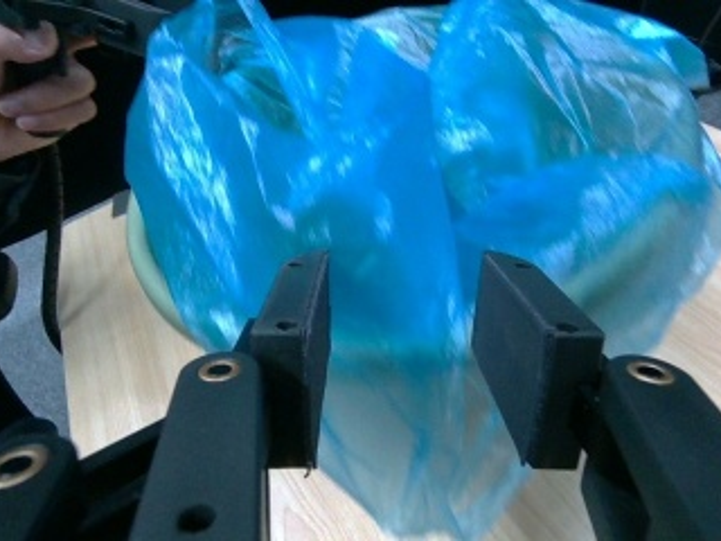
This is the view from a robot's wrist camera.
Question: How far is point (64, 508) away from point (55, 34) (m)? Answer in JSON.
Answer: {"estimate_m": 0.281}

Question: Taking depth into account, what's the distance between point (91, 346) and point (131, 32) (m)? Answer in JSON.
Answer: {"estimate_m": 0.292}

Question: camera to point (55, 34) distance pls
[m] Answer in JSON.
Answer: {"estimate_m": 0.253}

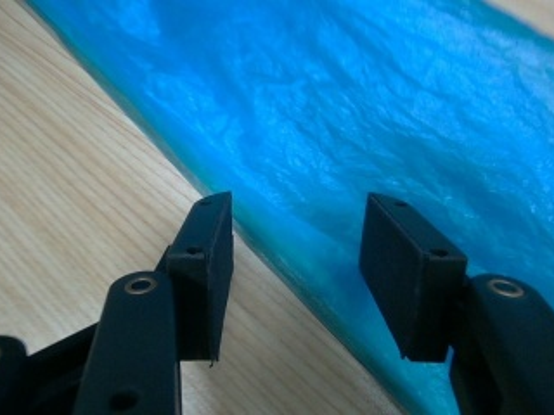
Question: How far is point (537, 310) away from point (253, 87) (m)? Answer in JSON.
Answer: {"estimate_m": 0.107}

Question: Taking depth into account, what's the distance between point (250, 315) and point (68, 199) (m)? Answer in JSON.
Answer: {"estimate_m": 0.069}

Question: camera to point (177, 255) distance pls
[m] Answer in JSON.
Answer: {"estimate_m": 0.071}

